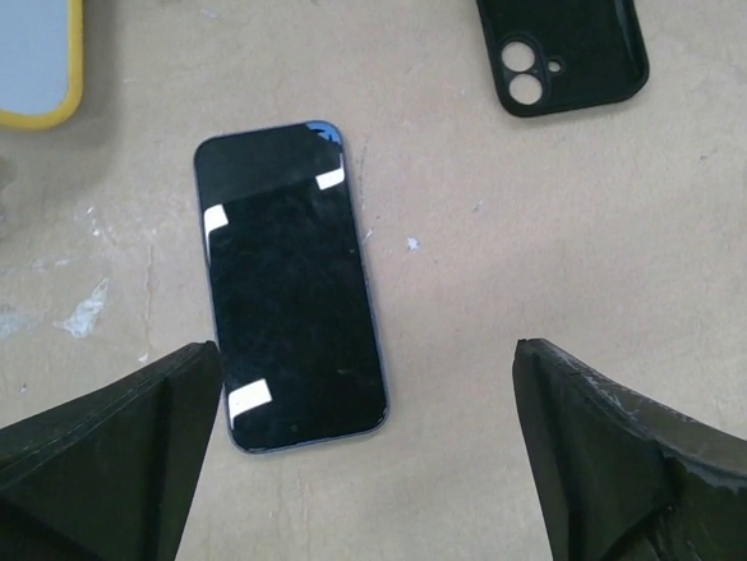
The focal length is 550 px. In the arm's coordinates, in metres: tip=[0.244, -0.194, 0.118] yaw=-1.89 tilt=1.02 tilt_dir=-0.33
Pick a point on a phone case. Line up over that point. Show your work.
Phone case: pixel (563, 24)
Spot straight below the gripper: (374, 357)
Error right in the picture ≈ 0.093 m
Error up in the picture ≈ 0.167 m
Picture right, in the arm's axes = (cos(yaw), sin(yaw)) = (cos(-1.89), sin(-1.89)) = (-0.314, -0.949)
Picture up, in the arm's axes = (-sin(yaw), cos(yaw)) = (0.949, -0.314)
Move = error right × picture right + error up × picture up = 0.093 × (-0.314, -0.949) + 0.167 × (0.949, -0.314) = (0.129, -0.141) m
Target = tip + move = (0.244, -0.194) + (0.129, -0.141) = (0.373, -0.335) m
Length of the move = √(0.129² + (-0.141)²) = 0.191 m
Lined up already (within 0.02 m)? 0.191 ≥ 0.02, so no
